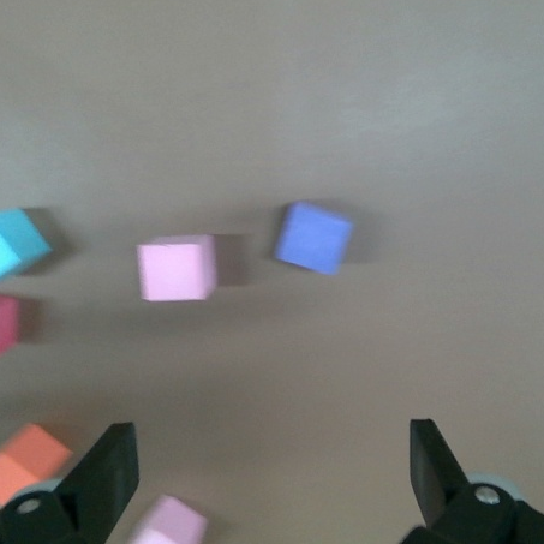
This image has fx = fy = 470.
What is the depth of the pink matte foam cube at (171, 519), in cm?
60.4
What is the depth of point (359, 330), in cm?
55.4
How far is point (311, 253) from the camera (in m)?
0.477
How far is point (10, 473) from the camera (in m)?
0.539
